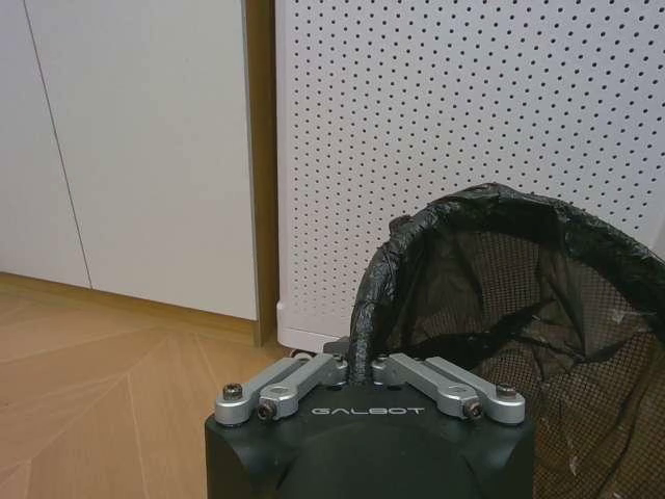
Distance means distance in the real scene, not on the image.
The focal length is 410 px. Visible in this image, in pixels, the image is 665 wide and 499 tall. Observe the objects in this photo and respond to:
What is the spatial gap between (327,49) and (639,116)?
0.401 metres

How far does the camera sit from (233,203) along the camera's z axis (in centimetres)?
72.0

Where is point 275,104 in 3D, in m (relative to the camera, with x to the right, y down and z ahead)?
(-0.095, -0.254, 0.683)

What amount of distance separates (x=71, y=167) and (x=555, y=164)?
845mm

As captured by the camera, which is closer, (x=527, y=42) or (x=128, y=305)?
(x=527, y=42)

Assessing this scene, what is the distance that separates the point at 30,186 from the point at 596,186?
1021 millimetres

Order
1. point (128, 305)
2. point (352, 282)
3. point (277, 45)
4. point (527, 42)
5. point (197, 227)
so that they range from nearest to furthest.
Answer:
1. point (527, 42)
2. point (277, 45)
3. point (352, 282)
4. point (197, 227)
5. point (128, 305)

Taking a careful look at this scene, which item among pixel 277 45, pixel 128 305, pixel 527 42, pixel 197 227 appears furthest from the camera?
pixel 128 305

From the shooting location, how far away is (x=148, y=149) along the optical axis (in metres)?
0.727

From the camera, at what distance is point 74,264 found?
35.24 inches

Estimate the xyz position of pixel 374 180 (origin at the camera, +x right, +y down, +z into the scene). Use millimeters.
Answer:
(62, -113, 607)

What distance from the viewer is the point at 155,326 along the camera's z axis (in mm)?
910

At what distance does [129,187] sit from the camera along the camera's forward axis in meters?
0.772

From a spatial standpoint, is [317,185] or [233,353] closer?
[317,185]

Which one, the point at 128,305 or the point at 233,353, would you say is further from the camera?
the point at 128,305

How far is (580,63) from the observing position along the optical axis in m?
0.486

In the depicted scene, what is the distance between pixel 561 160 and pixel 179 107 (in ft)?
1.928

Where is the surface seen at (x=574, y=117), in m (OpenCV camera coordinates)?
(0.304, -0.175, 0.509)

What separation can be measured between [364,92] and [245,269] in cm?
38.6

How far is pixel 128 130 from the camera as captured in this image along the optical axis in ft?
2.374

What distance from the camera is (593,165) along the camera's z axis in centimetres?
52.4

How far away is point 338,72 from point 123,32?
0.374m

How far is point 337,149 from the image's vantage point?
1.979 feet
